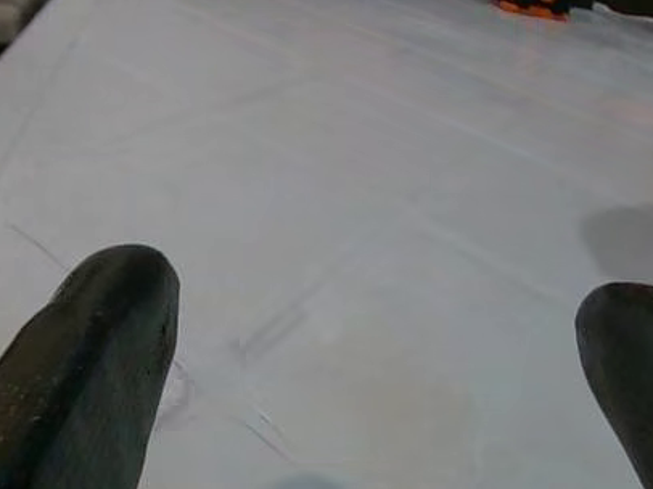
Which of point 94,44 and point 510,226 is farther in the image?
point 94,44

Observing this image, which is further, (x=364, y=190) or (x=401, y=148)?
(x=401, y=148)

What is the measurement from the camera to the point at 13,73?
1.019 ft

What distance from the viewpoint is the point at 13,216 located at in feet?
0.69

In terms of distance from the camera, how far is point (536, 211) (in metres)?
0.28

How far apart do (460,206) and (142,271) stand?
0.20 metres

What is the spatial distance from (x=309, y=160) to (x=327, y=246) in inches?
2.68

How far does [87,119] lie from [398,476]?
205 mm

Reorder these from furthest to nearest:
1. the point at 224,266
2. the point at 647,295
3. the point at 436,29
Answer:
the point at 436,29 → the point at 224,266 → the point at 647,295

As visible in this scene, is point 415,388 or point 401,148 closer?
point 415,388

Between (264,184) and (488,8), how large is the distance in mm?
496

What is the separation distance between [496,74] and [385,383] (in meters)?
0.33

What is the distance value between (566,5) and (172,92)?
0.51 metres

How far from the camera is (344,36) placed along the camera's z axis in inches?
18.44

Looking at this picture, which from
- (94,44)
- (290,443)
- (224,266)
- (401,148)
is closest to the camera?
(290,443)

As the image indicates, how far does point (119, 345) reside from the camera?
7.7cm

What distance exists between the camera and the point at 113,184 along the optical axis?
0.776ft

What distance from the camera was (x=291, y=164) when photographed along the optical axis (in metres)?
0.27

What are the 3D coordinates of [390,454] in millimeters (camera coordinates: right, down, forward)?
(15, 50, 154)

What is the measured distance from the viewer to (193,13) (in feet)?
1.49

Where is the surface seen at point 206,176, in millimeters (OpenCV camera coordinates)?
(-46, -26, 253)

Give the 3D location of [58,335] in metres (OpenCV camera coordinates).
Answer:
(-0.029, 0.010, 0.072)

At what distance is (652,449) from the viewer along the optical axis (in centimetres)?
8.4
